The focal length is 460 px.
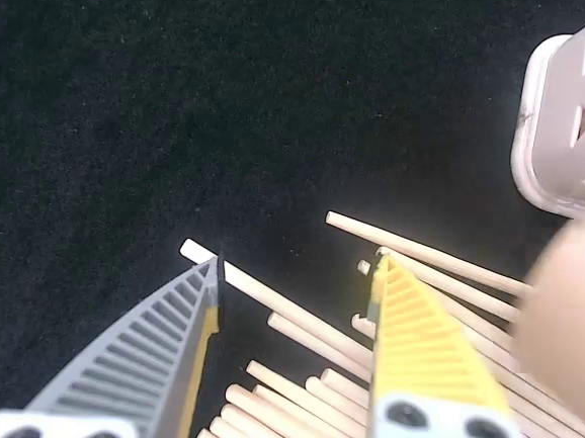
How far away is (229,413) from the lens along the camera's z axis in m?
0.158

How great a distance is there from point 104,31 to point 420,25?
121 millimetres

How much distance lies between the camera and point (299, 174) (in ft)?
0.560

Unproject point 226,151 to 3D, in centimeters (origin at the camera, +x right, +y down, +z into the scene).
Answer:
(-2.4, -2.5, 16.7)

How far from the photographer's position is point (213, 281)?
122 mm

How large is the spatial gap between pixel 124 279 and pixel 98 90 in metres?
0.068

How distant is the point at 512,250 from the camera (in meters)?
0.182

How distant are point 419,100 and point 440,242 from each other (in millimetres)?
55

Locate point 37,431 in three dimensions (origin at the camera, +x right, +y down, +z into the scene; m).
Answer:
(-0.038, 0.032, 0.068)

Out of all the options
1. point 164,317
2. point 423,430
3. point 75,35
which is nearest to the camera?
point 423,430

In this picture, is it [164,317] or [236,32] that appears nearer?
[164,317]

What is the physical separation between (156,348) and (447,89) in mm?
148

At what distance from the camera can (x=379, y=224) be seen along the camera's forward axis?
17.4 cm

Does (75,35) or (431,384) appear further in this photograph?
(75,35)

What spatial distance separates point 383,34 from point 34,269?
0.506ft

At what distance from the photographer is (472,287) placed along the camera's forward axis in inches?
6.96

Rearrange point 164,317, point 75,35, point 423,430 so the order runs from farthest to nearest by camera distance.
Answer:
point 75,35 → point 164,317 → point 423,430

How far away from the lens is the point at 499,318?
0.178 metres

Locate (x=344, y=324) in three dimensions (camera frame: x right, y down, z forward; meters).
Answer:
(0.019, 0.038, 0.169)

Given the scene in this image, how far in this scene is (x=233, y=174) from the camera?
16.7 centimetres

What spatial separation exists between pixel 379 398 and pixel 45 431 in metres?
0.054

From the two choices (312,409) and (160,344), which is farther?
(312,409)

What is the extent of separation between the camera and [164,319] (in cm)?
10.3
